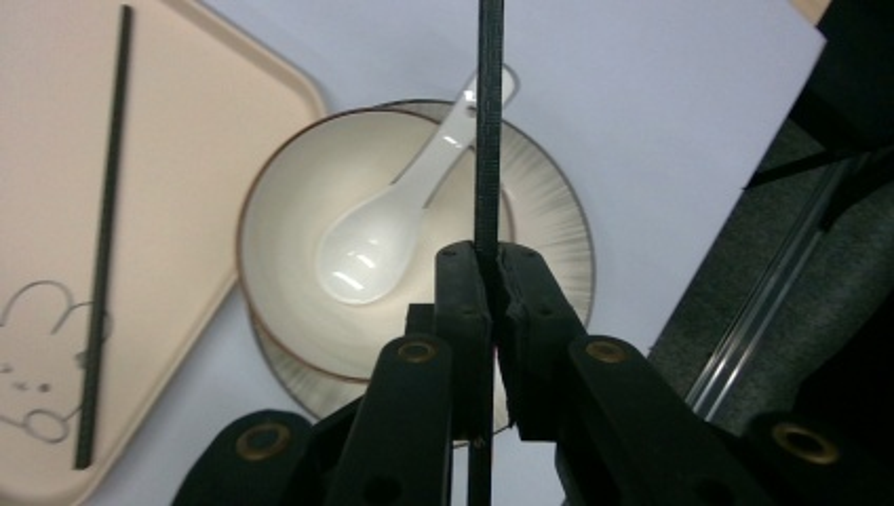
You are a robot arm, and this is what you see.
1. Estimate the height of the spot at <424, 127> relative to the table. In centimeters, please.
6.9
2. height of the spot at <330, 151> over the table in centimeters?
5.7
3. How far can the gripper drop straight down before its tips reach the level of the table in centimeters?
15.3
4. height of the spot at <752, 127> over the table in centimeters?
0.0
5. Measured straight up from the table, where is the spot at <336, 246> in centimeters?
3.0
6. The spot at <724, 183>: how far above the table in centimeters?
0.0
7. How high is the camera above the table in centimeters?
26.3
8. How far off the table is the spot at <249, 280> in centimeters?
6.8
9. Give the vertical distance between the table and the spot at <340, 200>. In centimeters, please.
3.5
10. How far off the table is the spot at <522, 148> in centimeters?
2.5
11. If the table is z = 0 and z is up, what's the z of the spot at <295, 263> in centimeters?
3.7
